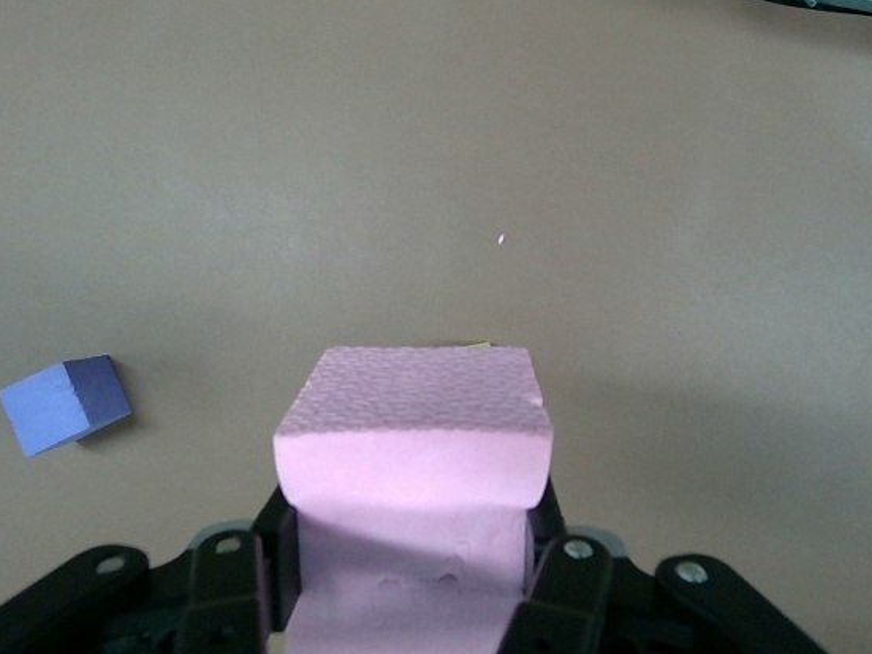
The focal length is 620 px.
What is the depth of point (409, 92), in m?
0.549
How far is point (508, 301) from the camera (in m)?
0.539
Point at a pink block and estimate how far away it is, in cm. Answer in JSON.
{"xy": [413, 434], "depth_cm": 13.0}
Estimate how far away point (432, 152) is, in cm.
54.6
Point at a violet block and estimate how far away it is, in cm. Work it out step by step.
Position in the image: (64, 401)
Endpoints: (50, 366), (81, 438)
Apparent span = √((81 - 50)² + (438 - 366)²) = 78 px
Physical span ≈ 6.4 cm
Depth = focal length · physical span / apparent span = 620 · 6.4 / 78 = 50.9 cm
